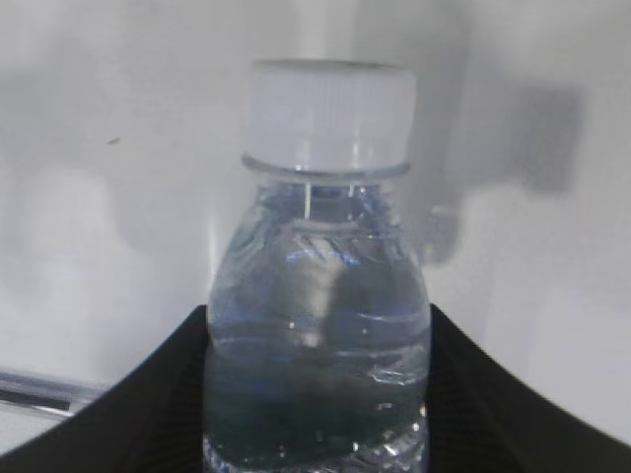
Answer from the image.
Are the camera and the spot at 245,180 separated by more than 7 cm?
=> yep
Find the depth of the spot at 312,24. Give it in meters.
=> In camera coordinates, the spot at 312,24 has a depth of 0.121 m.
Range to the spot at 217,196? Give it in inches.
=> Looking through the camera, the spot at 217,196 is about 5.4 in away.
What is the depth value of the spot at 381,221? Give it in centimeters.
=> The depth of the spot at 381,221 is 13.5 cm.
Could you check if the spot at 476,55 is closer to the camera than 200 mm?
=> yep
